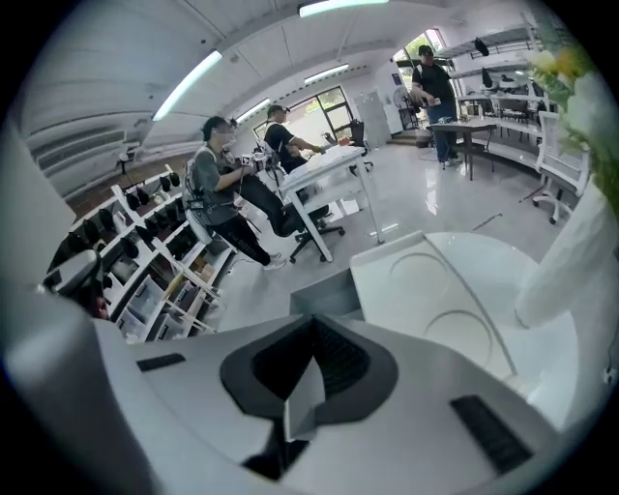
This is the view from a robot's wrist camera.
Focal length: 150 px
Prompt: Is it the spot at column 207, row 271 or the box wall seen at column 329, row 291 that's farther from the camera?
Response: the spot at column 207, row 271

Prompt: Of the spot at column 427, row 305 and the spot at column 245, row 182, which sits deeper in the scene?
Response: the spot at column 245, row 182

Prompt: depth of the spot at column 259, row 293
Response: 1.437 m

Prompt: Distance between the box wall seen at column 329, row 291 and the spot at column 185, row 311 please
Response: 1.607 m

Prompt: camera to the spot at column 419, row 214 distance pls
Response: 1.251 m

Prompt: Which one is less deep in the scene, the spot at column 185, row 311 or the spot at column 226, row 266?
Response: the spot at column 185, row 311

